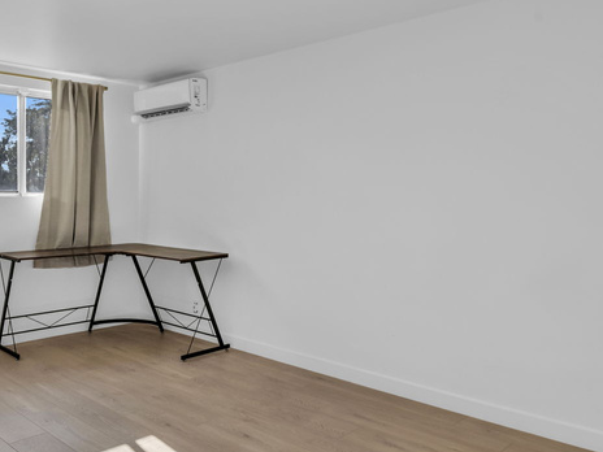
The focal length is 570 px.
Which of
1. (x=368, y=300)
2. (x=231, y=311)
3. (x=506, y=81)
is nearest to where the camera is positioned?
(x=506, y=81)

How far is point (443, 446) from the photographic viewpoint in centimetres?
286

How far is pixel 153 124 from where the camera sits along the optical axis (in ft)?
16.4

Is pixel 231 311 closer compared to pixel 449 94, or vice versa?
pixel 449 94

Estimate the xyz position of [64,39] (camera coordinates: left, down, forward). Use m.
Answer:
(1.55, -1.21, 3.51)

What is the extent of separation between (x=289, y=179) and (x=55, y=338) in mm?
2349

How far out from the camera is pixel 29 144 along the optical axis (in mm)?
4397

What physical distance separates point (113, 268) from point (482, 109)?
3.39 m

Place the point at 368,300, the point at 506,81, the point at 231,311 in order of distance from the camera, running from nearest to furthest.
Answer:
the point at 506,81, the point at 368,300, the point at 231,311

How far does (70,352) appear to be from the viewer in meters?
4.19

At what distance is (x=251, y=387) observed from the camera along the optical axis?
3.57 metres

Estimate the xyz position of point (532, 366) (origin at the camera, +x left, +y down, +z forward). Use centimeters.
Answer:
(-112, 69, 303)

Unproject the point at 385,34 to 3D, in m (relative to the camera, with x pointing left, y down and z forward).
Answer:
(-0.49, -1.16, 3.47)

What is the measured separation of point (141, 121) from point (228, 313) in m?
1.96

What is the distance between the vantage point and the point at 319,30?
3.53 m

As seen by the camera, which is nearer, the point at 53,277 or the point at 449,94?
the point at 449,94

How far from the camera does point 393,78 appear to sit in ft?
11.3

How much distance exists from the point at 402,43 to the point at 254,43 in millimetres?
1002

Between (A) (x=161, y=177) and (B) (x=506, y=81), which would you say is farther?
(A) (x=161, y=177)

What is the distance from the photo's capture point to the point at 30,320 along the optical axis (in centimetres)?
442

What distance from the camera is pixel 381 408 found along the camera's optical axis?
3.31 metres

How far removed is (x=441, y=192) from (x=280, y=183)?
123 cm

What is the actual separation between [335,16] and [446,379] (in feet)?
7.03
